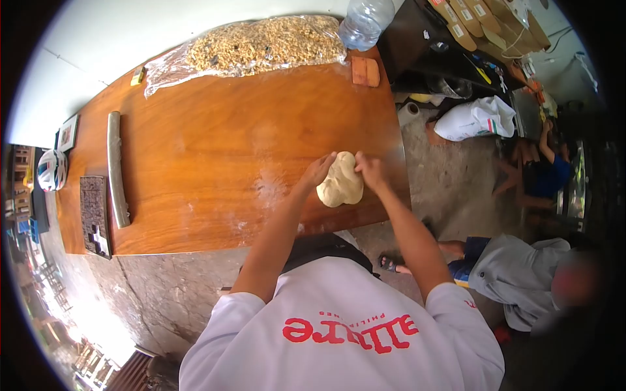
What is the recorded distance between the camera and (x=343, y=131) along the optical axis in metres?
0.68

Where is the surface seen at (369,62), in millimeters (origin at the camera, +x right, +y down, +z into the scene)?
(229, -529, 656)

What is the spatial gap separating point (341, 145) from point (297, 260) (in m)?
0.41

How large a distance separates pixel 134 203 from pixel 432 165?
208.8 cm

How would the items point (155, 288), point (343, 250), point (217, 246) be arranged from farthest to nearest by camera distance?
point (155, 288) > point (217, 246) > point (343, 250)

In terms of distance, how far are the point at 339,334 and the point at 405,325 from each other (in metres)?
0.09

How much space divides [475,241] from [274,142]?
1.34 metres

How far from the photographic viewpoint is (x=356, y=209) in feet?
2.32

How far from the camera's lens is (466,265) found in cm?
90.8

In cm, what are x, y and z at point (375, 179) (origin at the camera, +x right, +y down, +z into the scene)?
(16.7, -3.9, 51.5)

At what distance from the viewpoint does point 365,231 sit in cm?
152.4

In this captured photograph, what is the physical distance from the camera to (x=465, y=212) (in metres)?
1.60

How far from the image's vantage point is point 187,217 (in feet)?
2.03

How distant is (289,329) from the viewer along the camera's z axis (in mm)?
207

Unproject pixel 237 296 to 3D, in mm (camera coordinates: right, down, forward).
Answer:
(-114, 155, 260)

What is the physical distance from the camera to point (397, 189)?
0.71 m

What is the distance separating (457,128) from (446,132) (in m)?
0.19

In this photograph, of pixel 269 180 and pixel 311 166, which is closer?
pixel 311 166

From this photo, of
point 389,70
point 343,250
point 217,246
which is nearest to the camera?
point 343,250

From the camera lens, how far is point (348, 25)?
541 mm

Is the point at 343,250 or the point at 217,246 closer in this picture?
the point at 343,250

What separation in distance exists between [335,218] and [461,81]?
132.6cm
